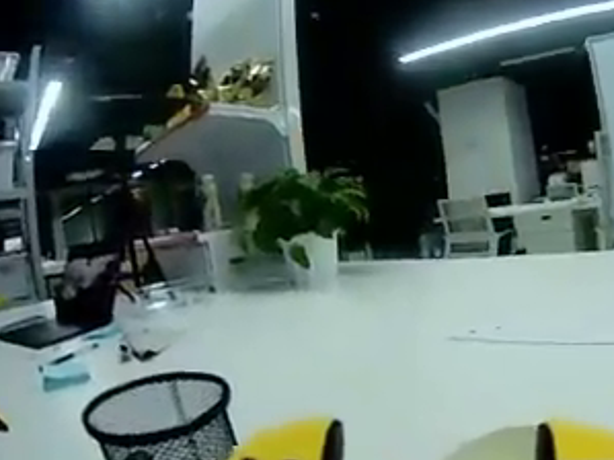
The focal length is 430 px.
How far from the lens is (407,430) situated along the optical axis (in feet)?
1.049

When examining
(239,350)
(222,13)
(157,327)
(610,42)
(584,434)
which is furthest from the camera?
(222,13)

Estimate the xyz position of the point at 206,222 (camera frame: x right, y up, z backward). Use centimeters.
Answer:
(-32.2, 2.1, -135.0)

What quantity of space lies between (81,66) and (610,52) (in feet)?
14.946

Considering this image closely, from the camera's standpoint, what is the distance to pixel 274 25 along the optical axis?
4.713 feet

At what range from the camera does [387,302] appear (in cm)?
79.3

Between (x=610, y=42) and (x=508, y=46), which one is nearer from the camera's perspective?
(x=610, y=42)

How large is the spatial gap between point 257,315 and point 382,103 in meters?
4.939

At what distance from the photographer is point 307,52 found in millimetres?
4283

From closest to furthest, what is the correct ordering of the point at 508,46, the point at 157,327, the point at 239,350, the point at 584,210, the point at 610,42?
the point at 239,350 → the point at 157,327 → the point at 610,42 → the point at 584,210 → the point at 508,46

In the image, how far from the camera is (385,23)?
145.46 inches

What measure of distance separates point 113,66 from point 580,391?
4.709 meters

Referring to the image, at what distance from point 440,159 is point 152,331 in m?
5.567

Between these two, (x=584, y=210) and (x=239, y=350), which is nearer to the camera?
(x=239, y=350)

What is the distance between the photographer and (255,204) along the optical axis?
44.26 inches

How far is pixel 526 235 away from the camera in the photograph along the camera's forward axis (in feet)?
9.433

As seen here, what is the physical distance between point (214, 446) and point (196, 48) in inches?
77.68

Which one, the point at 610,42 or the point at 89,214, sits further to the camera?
the point at 89,214

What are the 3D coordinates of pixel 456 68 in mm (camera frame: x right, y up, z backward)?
(1912, 2172, -5230)

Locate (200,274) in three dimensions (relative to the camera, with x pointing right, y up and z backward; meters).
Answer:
(-0.322, -0.129, -1.260)

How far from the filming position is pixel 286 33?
1428 mm

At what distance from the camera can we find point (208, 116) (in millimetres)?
1267

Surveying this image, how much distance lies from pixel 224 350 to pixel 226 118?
0.835 metres
